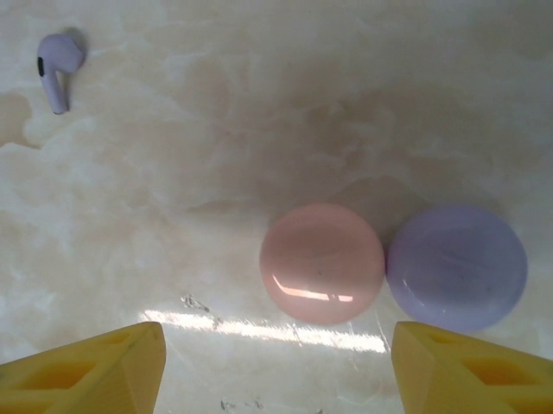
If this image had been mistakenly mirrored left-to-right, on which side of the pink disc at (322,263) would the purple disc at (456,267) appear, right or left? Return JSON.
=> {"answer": "left"}
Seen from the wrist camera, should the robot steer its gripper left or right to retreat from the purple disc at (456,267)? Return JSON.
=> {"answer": "left"}
